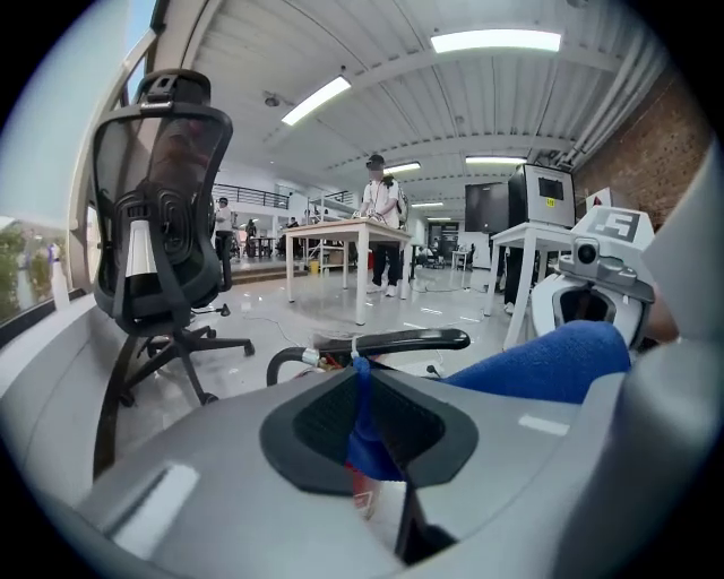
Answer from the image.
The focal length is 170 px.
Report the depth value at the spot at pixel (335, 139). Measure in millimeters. ~2749 mm
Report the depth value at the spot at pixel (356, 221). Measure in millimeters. ~1098 mm
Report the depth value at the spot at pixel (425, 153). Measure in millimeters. ~3034 mm
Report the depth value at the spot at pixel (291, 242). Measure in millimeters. ~1609 mm
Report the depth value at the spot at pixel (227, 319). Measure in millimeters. ~1169 mm
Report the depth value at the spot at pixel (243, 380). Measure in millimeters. ~601 mm
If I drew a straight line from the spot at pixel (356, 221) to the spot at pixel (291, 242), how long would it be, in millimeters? ~839 mm
